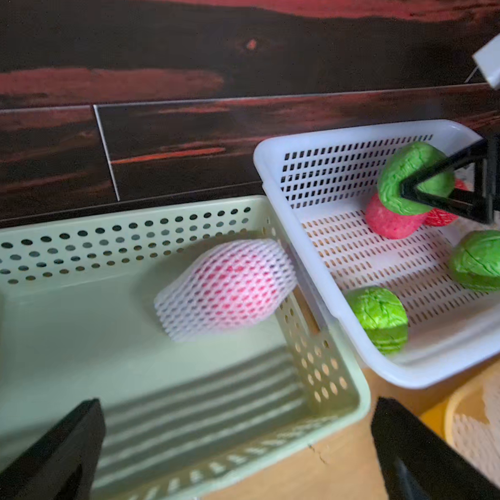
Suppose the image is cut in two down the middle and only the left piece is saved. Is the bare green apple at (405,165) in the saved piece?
No
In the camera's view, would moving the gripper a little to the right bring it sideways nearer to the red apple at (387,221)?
Yes
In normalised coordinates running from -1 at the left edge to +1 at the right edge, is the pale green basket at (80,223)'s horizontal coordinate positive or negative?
Negative
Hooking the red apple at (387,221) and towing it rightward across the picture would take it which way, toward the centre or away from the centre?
Away from the centre
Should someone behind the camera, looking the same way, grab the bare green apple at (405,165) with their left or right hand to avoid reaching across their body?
Right
